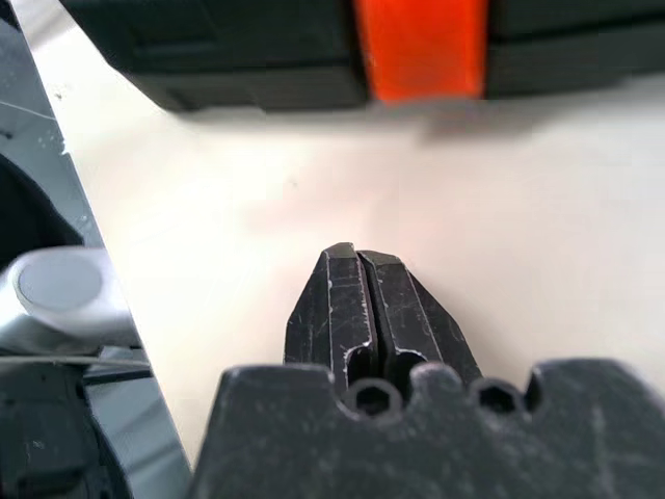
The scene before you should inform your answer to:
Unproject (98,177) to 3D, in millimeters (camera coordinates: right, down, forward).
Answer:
(-95, -28, 166)

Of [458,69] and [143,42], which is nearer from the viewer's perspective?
[458,69]

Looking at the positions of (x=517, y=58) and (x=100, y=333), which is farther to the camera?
(x=100, y=333)

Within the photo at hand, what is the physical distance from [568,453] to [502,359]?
0.168 feet

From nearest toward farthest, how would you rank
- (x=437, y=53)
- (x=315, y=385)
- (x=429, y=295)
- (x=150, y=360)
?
(x=315, y=385) → (x=429, y=295) → (x=437, y=53) → (x=150, y=360)

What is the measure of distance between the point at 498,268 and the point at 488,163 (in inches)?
1.14

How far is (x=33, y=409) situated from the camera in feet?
0.90

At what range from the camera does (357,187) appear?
0.400 ft

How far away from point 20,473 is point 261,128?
0.851ft

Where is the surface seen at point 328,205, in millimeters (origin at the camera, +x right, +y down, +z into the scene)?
(0, -12, 124)

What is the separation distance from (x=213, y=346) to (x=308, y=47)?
0.09m

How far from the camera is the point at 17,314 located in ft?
0.94

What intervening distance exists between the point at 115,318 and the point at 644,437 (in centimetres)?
36.2

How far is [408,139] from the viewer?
0.12 m

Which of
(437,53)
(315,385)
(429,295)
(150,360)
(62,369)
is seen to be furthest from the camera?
(62,369)

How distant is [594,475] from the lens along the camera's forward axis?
0.04m

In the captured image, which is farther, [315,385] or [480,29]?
[480,29]

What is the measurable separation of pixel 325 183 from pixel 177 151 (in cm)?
6.6

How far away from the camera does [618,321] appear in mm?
90

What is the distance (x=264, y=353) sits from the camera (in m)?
0.11

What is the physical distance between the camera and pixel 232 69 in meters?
0.12

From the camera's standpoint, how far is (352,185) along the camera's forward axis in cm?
12.3

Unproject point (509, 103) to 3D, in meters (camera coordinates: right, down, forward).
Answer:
(0.051, -0.040, 0.116)
